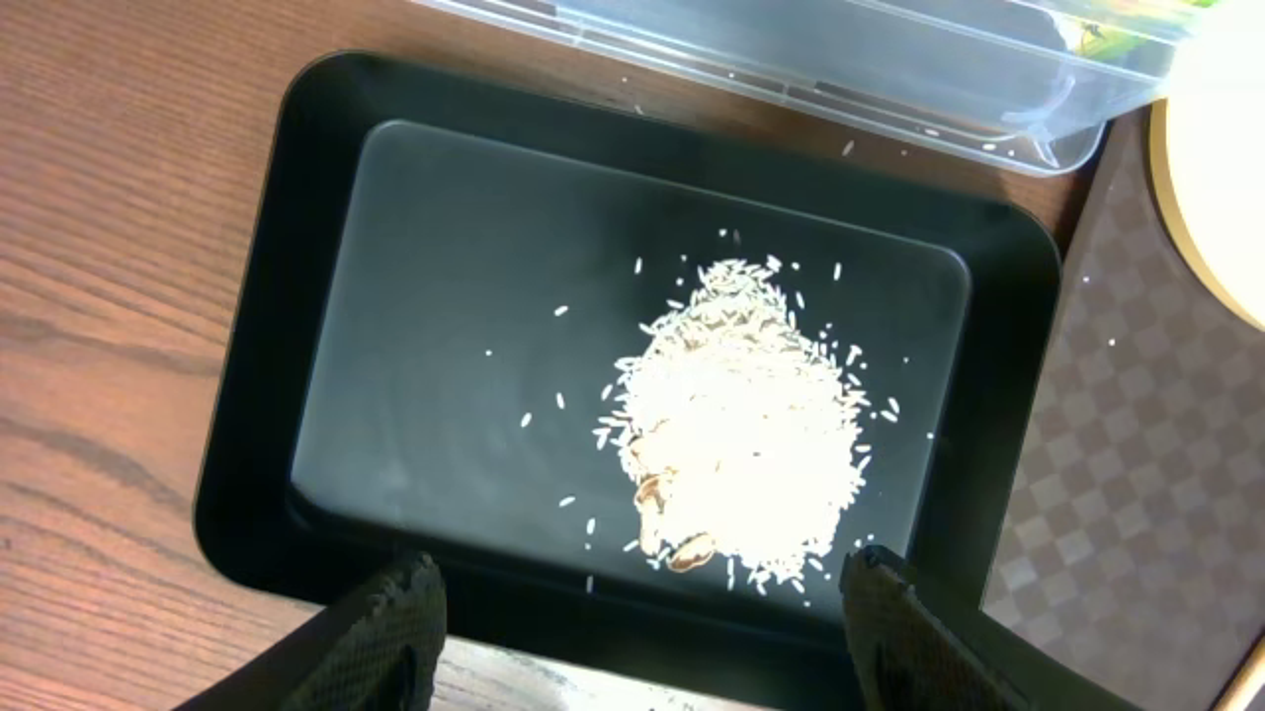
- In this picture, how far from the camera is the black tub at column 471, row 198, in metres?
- 0.252 metres
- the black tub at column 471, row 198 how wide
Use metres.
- 0.189 metres
